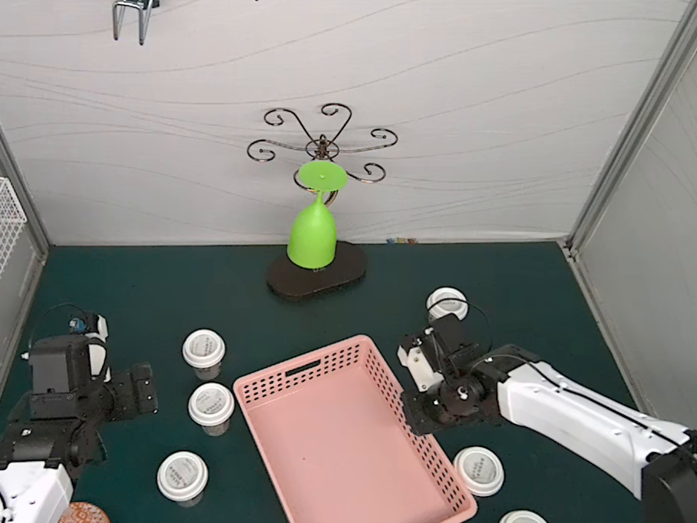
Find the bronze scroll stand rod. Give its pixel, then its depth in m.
(328, 153), 0.941 m
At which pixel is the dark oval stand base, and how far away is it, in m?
(286, 279), 1.170 m
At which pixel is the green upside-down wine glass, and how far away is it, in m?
(312, 233), 0.924 m
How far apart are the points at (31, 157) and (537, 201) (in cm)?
103.7
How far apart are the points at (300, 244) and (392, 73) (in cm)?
34.9
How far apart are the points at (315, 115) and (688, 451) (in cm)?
75.2
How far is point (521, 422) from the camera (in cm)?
61.3
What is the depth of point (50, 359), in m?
0.60
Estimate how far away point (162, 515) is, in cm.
82.2
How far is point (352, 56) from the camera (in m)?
0.94
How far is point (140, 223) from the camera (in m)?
1.23
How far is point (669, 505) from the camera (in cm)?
44.3
